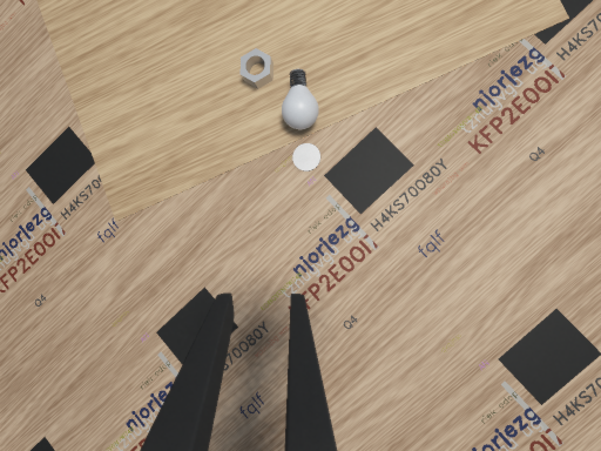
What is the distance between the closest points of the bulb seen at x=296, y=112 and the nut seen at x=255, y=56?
1.7 cm.
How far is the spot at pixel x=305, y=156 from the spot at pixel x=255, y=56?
9.5 cm.
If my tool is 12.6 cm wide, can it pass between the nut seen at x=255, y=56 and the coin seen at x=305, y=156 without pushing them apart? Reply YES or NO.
NO.
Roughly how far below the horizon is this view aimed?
82 degrees.
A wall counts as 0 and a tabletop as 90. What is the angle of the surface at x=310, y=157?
90 degrees.
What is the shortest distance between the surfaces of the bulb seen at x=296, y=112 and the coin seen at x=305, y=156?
1.2 cm.
